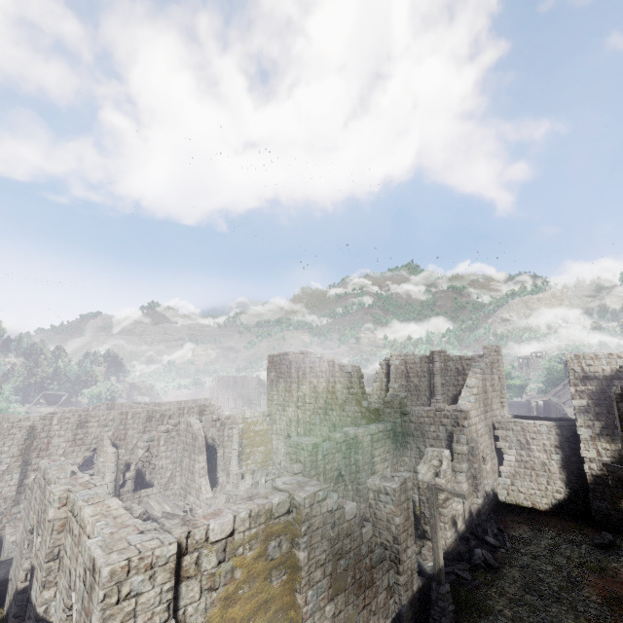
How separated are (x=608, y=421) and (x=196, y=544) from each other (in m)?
23.9

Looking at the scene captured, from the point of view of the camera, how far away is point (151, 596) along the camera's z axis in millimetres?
5828

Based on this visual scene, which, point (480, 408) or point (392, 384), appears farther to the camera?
point (392, 384)

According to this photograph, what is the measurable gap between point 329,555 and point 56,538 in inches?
301

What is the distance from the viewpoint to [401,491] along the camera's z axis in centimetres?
1257

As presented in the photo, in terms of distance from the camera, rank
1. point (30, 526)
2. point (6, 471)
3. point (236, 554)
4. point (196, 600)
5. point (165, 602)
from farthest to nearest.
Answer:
1. point (6, 471)
2. point (30, 526)
3. point (236, 554)
4. point (196, 600)
5. point (165, 602)

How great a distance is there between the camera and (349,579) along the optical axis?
10.1 meters

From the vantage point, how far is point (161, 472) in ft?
78.9

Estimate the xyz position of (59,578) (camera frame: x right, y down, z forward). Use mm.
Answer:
(-6841, 7265, 8469)

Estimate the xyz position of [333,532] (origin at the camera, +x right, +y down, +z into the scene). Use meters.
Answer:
(0.69, 6.99, 9.84)

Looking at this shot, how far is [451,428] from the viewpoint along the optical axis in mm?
20812

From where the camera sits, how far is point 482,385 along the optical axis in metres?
23.8

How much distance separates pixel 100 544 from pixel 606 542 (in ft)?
75.3

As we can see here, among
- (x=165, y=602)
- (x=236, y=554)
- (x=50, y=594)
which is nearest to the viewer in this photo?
(x=165, y=602)

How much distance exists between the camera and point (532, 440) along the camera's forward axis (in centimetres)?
2222

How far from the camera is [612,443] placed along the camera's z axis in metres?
18.6

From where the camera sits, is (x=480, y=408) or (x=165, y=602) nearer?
(x=165, y=602)

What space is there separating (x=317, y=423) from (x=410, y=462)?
29.9 feet

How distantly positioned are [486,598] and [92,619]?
588 inches

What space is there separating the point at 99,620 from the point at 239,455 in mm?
25222

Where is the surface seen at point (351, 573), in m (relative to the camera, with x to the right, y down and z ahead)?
(1.32, 8.54, 10.14)

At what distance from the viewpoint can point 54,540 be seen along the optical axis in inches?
339

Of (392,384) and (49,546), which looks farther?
(392,384)
